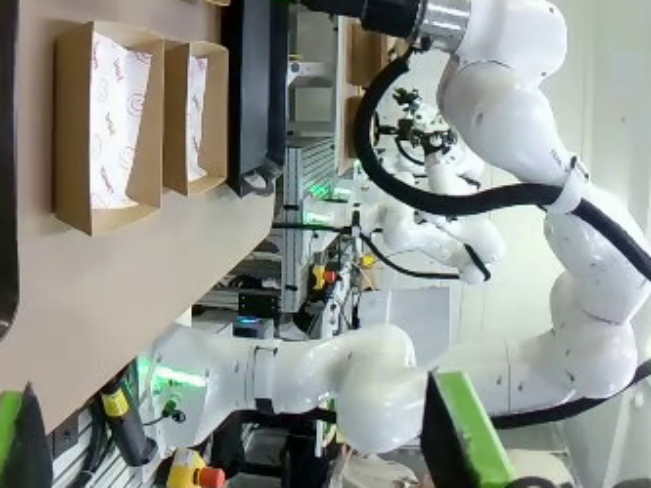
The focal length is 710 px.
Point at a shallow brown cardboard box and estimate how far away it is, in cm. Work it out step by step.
Pixel: (214, 151)
Edges: (196, 43), (196, 194)
Size in pixels = 194 - 43 = 151 px
Real size ~ 15.2 cm
Distance from the camera = focal length * real size / size in pixels = 710 * 15.2 / 151 = 71.5 cm
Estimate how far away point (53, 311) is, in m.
0.458
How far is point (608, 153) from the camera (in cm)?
432.2
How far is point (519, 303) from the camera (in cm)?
424.7
